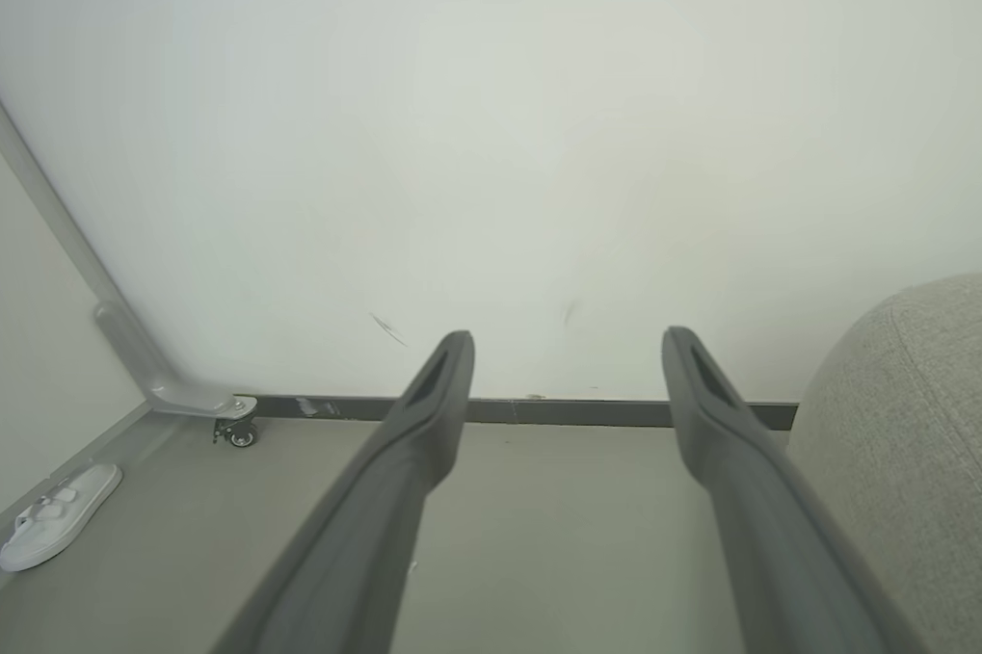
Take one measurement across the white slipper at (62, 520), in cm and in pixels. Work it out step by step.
Real size ~ 7.1 cm
Endpoints: (44, 496), (75, 537)
Size in pixels = sqrt((75 - 44)**2 + (537 - 496)**2) = 51 px
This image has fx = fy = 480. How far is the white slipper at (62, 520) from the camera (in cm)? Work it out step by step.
Depth = focal length * real size / size in pixels = 480 * 7.1 / 51 = 66.8 cm
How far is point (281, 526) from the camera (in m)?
0.595
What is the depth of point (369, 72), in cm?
45.3
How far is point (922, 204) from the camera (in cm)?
42.3
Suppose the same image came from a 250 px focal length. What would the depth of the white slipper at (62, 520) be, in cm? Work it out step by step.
Depth = focal length * real size / size in pixels = 250 * 7.1 / 51 = 34.8 cm
